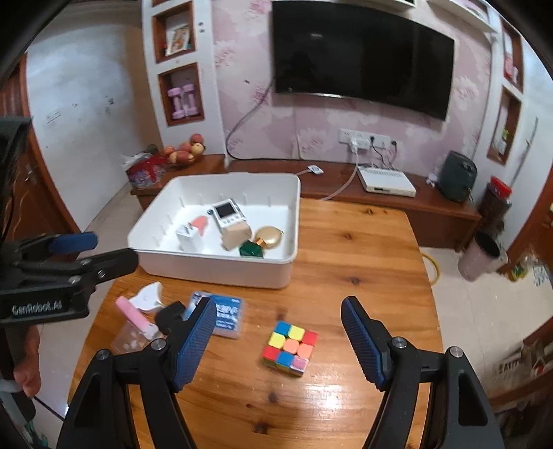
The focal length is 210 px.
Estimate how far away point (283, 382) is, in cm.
23.9
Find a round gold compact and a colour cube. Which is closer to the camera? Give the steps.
Round gold compact: pixel (268, 237), depth ≈ 39.7 cm
Colour cube: pixel (289, 350), depth ≈ 22.5 cm
Comparison: 22.5 < 39.7
Closer: colour cube
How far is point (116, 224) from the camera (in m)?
1.504
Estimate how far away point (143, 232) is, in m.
0.356
